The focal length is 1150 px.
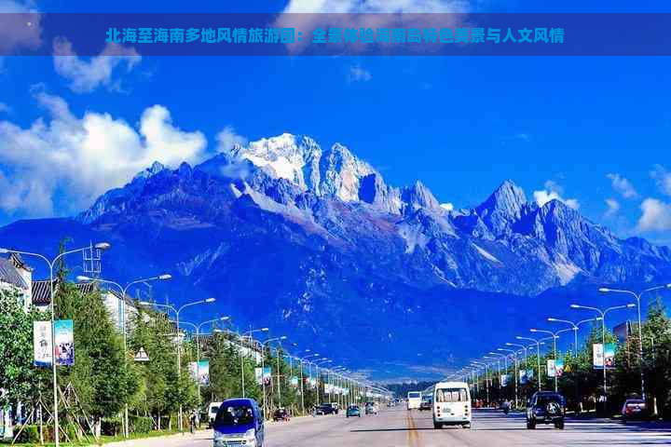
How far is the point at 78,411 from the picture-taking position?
63656 mm

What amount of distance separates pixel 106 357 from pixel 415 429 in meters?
19.7

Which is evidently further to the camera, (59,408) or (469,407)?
(469,407)

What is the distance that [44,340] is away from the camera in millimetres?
52781

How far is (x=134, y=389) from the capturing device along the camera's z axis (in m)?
70.3

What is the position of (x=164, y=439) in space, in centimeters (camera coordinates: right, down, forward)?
(-1079, 1362, 7269)

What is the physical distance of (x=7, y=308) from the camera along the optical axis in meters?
55.2

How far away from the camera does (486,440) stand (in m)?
52.3

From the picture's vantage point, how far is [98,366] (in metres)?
68.4

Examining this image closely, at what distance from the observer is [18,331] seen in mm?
54750

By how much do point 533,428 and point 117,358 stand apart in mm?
25878

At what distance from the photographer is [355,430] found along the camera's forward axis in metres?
75.2

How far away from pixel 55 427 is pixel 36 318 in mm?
7338

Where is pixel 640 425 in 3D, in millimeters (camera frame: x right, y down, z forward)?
(19545, 12921, 73750)

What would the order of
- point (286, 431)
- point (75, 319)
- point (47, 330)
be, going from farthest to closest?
point (286, 431) → point (75, 319) → point (47, 330)

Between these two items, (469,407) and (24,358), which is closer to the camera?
(24,358)

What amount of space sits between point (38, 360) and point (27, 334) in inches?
141

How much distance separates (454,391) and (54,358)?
30.9m

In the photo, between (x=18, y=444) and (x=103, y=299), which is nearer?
(x=18, y=444)

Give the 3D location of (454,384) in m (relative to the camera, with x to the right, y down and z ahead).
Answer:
(7.51, 10.16, 72.81)

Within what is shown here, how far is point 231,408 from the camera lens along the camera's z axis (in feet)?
159

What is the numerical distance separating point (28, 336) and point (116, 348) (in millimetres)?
14029

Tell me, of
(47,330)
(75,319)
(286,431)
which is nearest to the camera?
(47,330)
